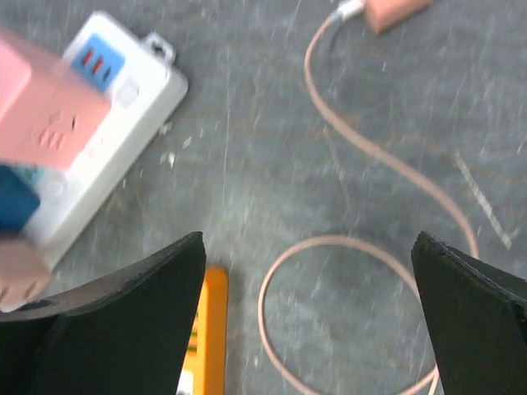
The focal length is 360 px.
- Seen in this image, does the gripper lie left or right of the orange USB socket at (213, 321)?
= right
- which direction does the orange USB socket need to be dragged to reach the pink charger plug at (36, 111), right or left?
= left
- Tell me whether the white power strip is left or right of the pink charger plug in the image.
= right
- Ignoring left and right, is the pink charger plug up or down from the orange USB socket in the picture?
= up
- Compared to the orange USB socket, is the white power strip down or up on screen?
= up
